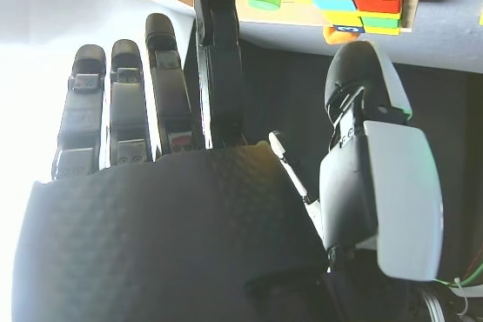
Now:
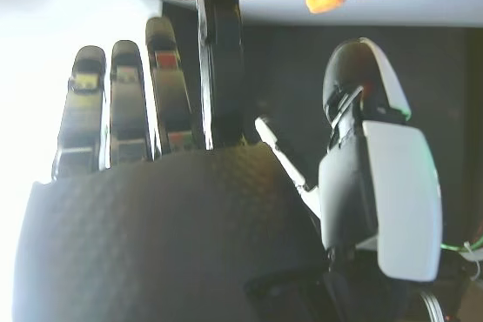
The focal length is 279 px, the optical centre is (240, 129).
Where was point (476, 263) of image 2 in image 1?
[464, 299]
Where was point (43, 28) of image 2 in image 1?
[91, 33]
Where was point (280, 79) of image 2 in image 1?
[293, 103]
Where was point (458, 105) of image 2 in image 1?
[461, 145]
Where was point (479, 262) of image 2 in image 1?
[467, 298]
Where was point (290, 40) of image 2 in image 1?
[306, 67]
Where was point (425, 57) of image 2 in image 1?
[432, 96]
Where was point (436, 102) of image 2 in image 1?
[440, 139]
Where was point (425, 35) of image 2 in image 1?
[434, 75]
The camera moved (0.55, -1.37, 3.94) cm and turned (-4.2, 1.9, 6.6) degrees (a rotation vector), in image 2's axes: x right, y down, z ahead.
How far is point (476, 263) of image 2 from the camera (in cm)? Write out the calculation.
Match in image 1: (464, 299)
Lens distortion: too large to triangulate
Depth by eye ≈ 41.1 cm
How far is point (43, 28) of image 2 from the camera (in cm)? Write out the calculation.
Match in image 1: (91, 33)
Lens distortion: too large to triangulate
Depth by eye ≈ 36.0 cm
